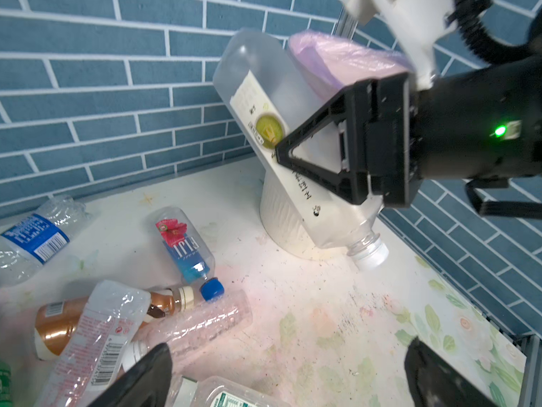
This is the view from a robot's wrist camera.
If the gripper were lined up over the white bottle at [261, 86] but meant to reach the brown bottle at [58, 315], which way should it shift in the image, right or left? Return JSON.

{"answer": "left"}

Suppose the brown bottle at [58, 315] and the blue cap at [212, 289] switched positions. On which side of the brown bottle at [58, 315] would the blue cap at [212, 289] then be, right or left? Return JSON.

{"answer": "left"}

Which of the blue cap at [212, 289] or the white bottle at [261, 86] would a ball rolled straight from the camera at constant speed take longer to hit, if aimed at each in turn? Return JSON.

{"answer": "the blue cap"}

